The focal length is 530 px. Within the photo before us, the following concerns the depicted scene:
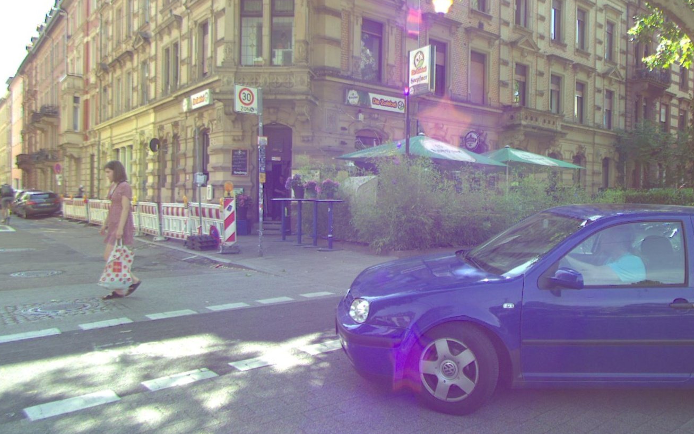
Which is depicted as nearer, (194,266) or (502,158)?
(194,266)

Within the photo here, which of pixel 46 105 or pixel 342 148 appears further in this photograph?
pixel 46 105

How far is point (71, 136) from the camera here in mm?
36735

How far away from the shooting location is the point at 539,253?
436 cm

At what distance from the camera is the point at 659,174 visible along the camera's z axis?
32.6m

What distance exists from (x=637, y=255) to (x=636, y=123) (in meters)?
31.9

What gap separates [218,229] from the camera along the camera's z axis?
13.4m

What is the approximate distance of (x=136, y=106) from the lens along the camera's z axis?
26.6 meters

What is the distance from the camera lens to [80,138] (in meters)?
37.0

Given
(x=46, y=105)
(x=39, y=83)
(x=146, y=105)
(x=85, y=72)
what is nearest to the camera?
(x=146, y=105)

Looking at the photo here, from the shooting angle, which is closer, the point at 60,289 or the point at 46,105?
the point at 60,289

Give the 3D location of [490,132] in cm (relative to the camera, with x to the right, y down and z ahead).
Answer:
(626, -355, 2247)

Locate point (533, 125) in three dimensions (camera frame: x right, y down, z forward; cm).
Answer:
(808, -381, 2217)

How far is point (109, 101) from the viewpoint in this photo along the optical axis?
101ft

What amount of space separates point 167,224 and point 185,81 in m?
6.90

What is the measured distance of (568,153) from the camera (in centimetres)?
2634

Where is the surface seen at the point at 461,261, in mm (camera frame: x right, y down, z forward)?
(903, 339, 4103)

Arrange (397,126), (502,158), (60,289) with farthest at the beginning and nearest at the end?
(397,126) → (502,158) → (60,289)

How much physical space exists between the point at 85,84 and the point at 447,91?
26533mm

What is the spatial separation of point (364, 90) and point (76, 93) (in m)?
26.8

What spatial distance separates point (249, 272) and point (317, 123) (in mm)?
8523

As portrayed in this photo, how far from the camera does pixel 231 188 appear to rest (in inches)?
697

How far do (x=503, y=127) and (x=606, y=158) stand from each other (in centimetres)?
1044
